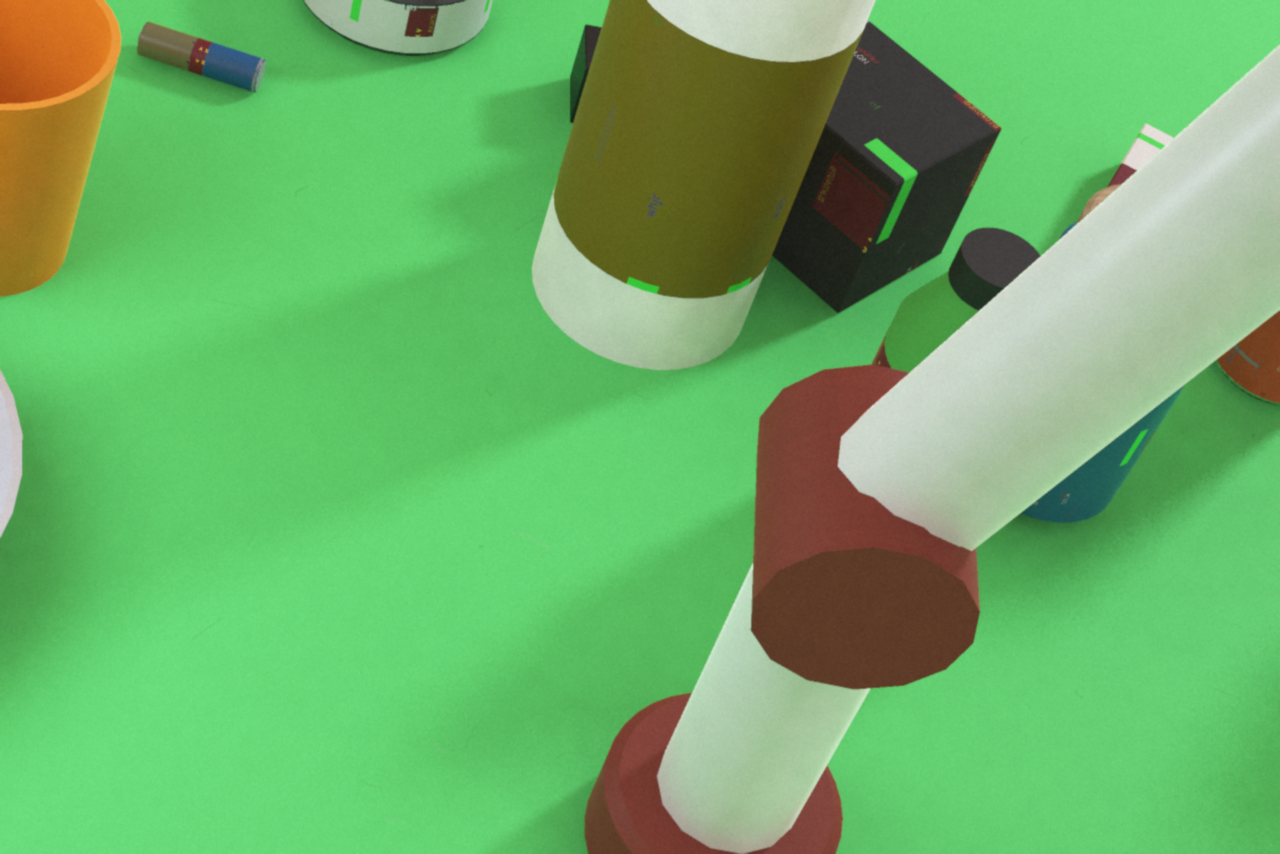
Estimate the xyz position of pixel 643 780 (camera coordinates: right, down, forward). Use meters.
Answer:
(0.001, 0.109, 0.674)

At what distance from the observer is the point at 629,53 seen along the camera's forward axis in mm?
754

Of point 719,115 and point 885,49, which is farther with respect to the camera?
point 885,49

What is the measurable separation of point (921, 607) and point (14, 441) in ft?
1.001

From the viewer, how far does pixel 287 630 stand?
720 mm

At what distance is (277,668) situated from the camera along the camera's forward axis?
709 millimetres

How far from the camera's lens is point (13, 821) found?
2.134ft

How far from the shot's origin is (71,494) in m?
0.735

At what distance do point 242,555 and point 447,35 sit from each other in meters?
0.288

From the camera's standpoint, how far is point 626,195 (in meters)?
0.786

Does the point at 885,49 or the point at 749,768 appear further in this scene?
the point at 885,49

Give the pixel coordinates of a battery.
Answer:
[201, 56]

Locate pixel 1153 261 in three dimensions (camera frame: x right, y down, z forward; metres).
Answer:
(0.115, -0.037, 0.488)

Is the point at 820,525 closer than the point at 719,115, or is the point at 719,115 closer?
the point at 820,525

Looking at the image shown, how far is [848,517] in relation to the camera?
54.9 cm

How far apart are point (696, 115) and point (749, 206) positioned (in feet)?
0.161

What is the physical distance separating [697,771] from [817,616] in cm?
10.5

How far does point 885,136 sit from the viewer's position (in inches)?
33.69
